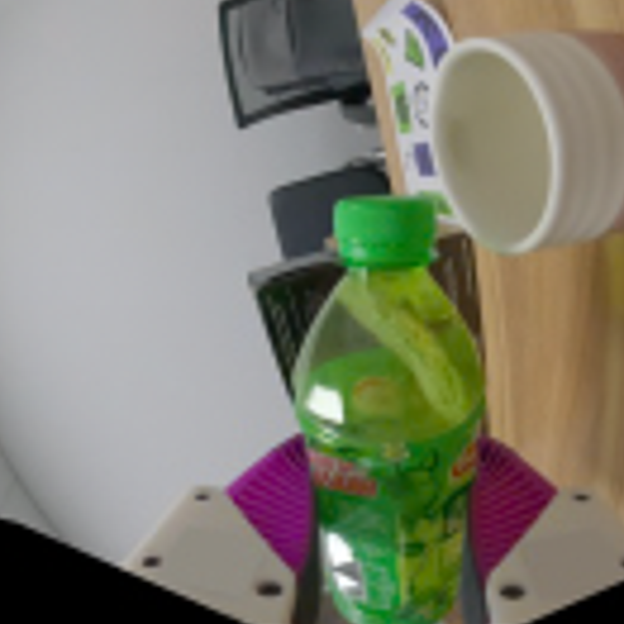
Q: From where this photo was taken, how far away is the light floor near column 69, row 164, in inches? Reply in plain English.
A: The depth is 51.9 in.
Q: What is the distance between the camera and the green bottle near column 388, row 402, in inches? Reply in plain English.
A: Its depth is about 3.7 in.
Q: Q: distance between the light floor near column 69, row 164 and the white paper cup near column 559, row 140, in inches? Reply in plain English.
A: Roughly 65.9 in.
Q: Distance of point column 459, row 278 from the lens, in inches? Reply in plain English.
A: The depth is 11.9 in.
